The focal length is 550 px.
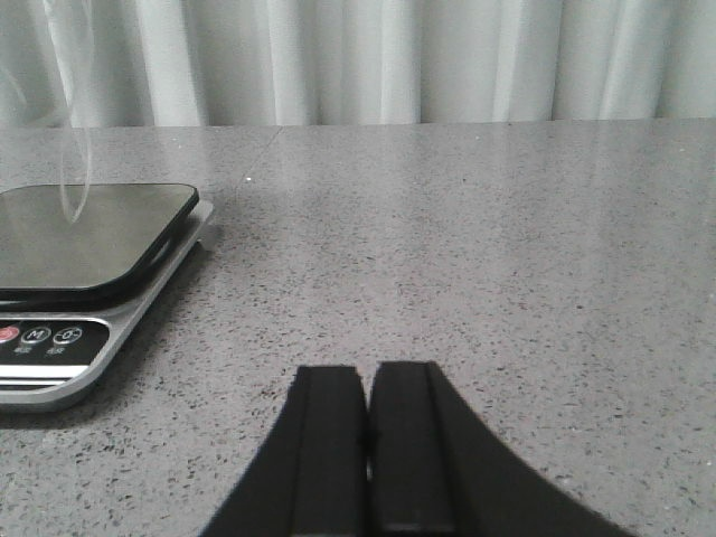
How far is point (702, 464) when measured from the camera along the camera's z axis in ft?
0.660

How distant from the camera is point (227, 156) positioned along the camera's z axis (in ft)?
1.886

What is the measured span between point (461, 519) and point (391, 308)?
9.11 inches

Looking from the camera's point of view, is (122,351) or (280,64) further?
(280,64)

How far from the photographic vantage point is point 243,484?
0.242 ft

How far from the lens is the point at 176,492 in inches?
7.77

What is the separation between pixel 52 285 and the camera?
0.862 feet

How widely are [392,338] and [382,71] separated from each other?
1.531ft

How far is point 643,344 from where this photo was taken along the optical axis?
26.6 cm

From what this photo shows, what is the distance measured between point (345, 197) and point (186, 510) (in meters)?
0.302

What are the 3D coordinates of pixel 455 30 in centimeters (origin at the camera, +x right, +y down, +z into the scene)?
(12.1, -26.7, 65.9)

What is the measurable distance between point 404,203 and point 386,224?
0.149ft

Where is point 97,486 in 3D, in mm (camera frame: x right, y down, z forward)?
(-93, 84, 202)

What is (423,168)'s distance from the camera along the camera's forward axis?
0.519m

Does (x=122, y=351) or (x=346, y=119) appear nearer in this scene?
(x=122, y=351)

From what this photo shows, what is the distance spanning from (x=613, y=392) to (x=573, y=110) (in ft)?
1.748

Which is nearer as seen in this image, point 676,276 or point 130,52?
point 676,276

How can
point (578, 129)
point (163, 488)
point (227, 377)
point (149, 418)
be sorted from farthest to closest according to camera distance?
1. point (578, 129)
2. point (227, 377)
3. point (149, 418)
4. point (163, 488)

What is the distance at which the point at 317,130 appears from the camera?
66.0cm

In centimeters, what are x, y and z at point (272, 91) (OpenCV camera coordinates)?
(-10.3, -20.7, 69.5)

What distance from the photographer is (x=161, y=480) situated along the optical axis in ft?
0.665

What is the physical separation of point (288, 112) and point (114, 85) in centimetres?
22.8

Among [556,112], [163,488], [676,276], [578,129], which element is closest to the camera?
[163,488]
